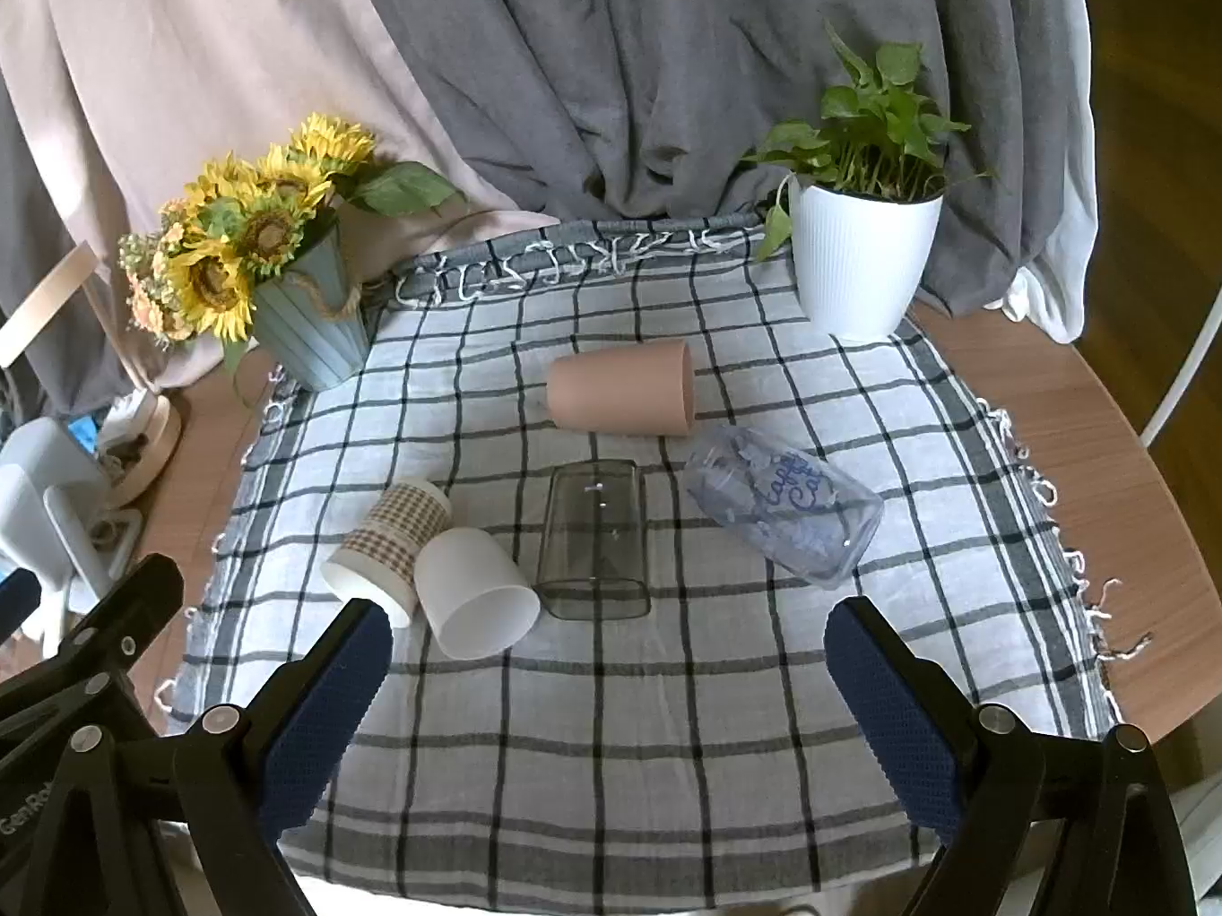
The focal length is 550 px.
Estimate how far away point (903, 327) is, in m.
0.48
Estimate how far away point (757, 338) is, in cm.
50.2
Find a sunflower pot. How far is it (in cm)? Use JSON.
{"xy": [322, 346], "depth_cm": 51.6}
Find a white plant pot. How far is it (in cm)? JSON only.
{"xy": [860, 253], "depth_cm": 40.4}
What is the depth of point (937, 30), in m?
0.32
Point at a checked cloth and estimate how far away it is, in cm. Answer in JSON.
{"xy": [676, 758], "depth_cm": 28.2}
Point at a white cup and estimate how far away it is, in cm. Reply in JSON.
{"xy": [476, 597], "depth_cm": 30.0}
